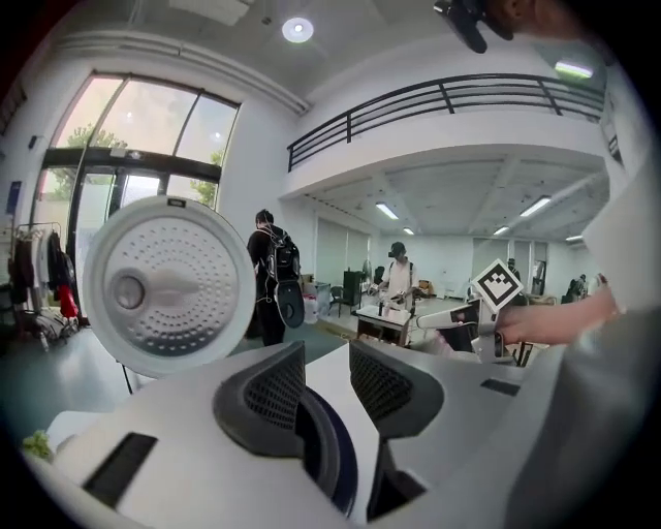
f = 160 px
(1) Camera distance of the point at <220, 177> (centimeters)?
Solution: around 227.3cm
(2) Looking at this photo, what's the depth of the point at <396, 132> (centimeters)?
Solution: around 140.2cm
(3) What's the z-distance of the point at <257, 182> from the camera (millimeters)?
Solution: around 2627mm
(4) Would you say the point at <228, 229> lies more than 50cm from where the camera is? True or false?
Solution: false
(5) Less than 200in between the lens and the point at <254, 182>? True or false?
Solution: true
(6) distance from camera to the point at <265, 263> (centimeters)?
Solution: around 135.8cm
